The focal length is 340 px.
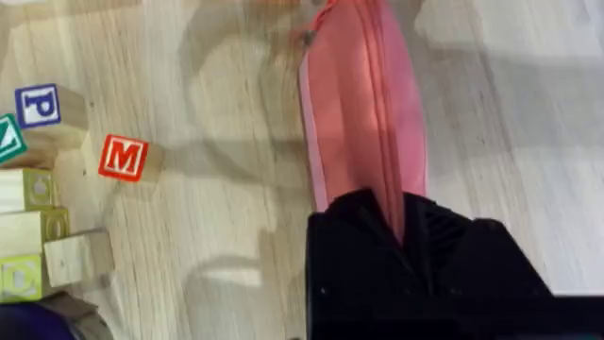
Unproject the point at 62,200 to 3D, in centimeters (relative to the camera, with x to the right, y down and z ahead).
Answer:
(-18.1, 2.1, 26.2)

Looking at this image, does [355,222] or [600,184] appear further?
[600,184]

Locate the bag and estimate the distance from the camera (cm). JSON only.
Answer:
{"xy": [363, 105], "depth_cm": 18.0}

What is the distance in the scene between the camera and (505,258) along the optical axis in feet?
0.45

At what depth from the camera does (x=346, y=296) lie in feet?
0.40

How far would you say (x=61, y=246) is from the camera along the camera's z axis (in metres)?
0.23

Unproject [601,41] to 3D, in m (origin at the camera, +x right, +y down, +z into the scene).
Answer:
(0.244, -0.107, 0.277)

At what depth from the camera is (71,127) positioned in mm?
248

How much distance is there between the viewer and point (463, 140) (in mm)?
270

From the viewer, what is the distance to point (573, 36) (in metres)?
0.28

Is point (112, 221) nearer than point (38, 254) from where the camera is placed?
No

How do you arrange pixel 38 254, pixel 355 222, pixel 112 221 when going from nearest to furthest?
pixel 355 222, pixel 38 254, pixel 112 221

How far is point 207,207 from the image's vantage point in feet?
0.86

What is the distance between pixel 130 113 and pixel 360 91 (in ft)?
0.61

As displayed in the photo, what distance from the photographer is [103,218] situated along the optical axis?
26.2 centimetres

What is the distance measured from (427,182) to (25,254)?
0.29 meters

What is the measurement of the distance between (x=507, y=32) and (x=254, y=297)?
290 millimetres

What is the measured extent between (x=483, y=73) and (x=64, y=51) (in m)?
0.33
